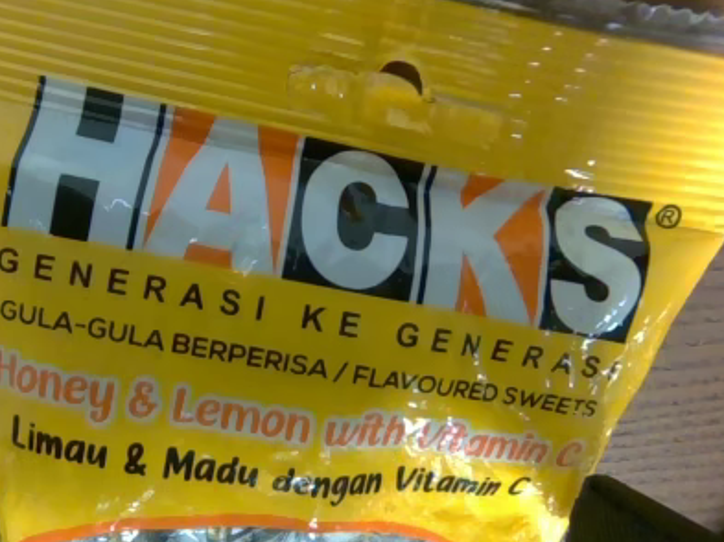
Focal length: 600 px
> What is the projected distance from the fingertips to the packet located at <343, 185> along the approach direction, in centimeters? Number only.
0.5
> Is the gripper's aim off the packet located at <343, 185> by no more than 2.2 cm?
No.
